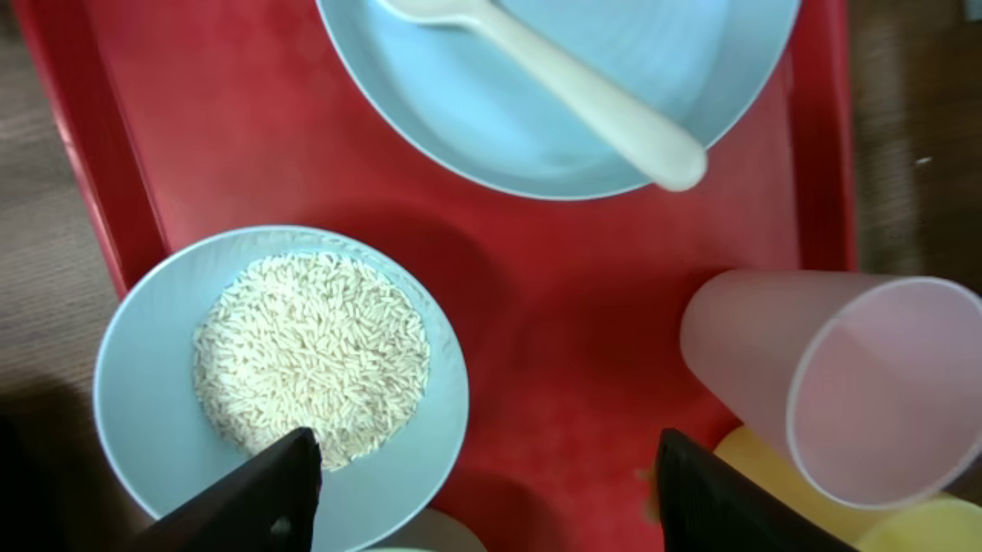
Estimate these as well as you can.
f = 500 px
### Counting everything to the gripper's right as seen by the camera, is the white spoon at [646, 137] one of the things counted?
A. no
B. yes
B

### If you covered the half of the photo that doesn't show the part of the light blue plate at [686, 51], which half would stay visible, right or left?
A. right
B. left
A

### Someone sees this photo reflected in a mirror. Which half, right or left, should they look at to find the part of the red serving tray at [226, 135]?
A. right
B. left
A

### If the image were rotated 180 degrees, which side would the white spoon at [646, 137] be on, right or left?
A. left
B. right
A

